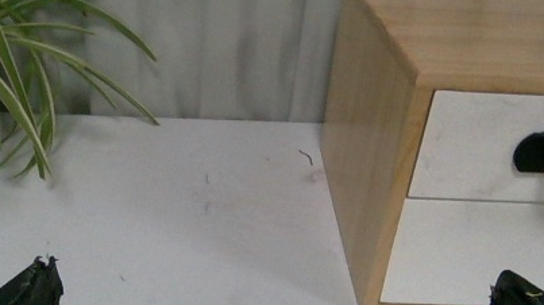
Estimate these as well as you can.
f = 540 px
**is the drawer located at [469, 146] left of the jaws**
no

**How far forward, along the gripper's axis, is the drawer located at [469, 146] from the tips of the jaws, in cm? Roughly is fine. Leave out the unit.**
22

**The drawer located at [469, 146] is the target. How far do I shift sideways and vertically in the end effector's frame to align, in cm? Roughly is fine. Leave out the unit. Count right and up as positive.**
15, -10

